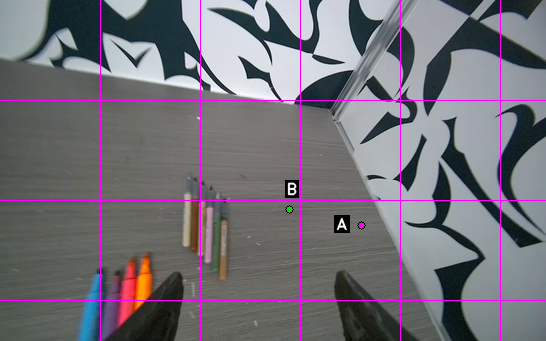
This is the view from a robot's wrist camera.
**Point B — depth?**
about 36.5cm

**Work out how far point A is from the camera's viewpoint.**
about 37.9cm

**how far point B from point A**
about 14.9cm

